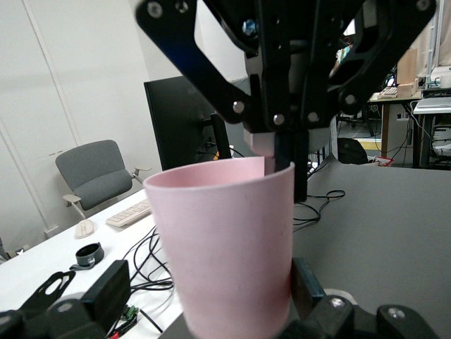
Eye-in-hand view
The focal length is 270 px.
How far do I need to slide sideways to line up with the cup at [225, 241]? 0.4 inches to the right
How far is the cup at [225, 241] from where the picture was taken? About 4.4 inches
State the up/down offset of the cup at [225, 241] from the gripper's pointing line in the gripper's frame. 1.5 inches up
